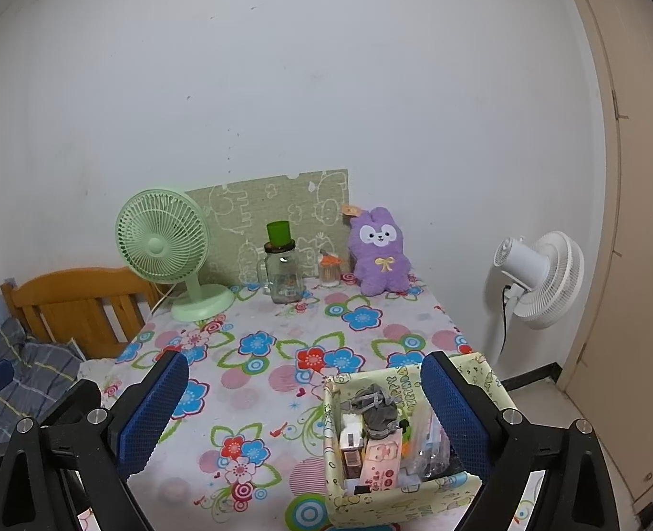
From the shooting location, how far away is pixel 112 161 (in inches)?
25.30

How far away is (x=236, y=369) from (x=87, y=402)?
0.40 meters

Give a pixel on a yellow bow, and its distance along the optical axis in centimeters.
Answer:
(385, 263), 66.7 centimeters

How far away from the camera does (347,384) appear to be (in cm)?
31.0

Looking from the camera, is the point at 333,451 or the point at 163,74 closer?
the point at 333,451

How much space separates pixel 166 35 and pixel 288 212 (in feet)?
2.08

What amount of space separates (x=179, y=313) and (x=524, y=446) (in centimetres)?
72.9

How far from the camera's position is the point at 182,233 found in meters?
0.53

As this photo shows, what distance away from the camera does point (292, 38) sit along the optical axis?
0.58 m

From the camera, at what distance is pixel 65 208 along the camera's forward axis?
66.6 centimetres

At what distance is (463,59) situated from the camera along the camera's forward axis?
613 millimetres

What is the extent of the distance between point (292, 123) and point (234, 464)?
710 mm

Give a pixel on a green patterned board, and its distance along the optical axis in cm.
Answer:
[267,212], 74.6 cm

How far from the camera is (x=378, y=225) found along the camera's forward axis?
712 mm

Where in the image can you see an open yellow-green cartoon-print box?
[402,498]

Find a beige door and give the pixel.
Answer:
[631,231]

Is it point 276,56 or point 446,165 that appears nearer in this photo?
point 276,56

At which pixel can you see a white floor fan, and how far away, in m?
(540,279), 0.647 m

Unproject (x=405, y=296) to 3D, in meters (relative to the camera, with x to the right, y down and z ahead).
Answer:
(0.183, 0.070, 0.662)

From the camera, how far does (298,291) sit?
684 millimetres

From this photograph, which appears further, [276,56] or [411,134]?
[411,134]

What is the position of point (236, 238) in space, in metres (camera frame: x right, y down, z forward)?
(-0.241, -0.072, 0.765)
